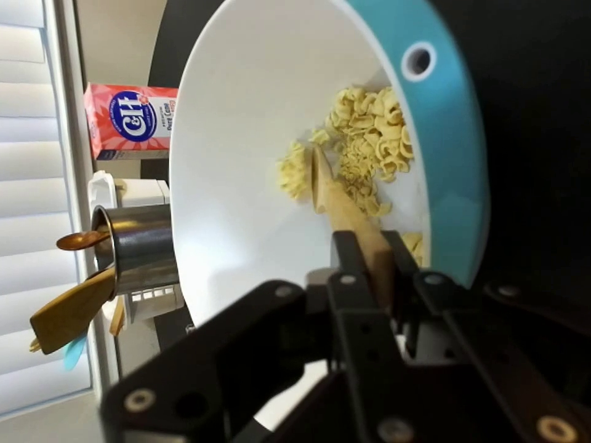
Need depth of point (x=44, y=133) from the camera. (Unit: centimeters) I'd say 98.7 centimeters.
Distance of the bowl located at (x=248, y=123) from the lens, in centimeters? It's 40.1 centimeters away.
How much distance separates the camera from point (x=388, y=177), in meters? It's 0.393 meters away.
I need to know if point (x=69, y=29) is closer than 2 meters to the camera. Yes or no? yes
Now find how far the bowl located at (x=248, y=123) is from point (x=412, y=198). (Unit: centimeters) Looks like 15.6 centimeters.
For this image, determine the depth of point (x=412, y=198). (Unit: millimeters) 379 millimeters, roughly.
